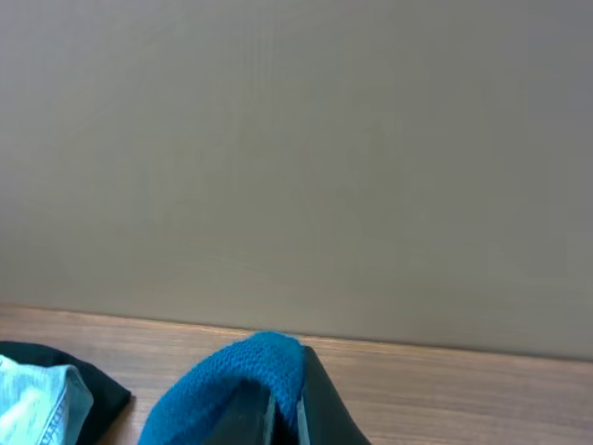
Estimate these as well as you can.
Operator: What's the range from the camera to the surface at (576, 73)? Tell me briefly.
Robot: 32.9 cm, roughly.
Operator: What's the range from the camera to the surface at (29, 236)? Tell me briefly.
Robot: 52.3 cm, roughly.
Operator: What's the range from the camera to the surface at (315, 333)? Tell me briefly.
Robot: 60.0 cm, roughly.
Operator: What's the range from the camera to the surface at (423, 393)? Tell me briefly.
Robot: 53.5 cm, roughly.
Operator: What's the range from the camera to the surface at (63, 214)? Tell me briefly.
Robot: 49.0 cm, roughly.
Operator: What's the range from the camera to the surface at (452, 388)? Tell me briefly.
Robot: 54.2 cm, roughly.
